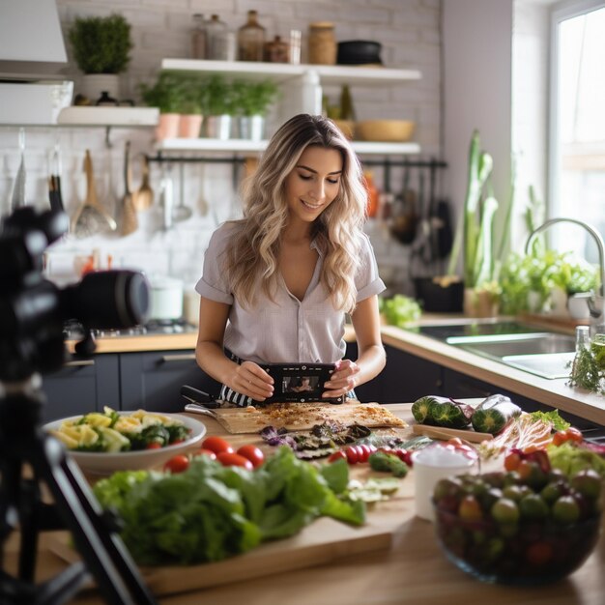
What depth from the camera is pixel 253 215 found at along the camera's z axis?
102 inches

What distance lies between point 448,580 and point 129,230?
3303mm

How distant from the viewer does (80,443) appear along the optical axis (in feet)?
5.79

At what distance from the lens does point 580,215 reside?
14.1 feet

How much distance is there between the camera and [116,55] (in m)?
4.12

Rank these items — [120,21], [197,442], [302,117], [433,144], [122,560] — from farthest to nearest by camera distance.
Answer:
1. [433,144]
2. [120,21]
3. [302,117]
4. [197,442]
5. [122,560]

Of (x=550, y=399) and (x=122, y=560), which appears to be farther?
(x=550, y=399)

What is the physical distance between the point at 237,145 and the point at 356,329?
1.73 m

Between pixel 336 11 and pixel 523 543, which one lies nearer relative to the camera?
pixel 523 543

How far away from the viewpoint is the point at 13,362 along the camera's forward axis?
3.51ft

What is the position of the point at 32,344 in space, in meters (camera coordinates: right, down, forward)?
(-0.33, 0.05, 1.11)

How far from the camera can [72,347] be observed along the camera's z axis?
392cm

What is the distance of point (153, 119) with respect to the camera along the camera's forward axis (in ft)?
13.3

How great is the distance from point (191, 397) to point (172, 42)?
2493mm

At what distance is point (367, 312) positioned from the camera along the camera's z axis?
2.72m

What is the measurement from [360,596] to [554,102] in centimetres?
351

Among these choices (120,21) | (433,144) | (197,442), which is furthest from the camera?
(433,144)

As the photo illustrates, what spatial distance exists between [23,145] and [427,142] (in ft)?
6.93

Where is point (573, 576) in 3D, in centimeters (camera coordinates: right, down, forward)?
(41, 41, 135)

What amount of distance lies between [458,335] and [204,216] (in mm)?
1476

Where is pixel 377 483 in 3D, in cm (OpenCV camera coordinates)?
(14, 34, 170)

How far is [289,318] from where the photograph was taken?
8.56 feet
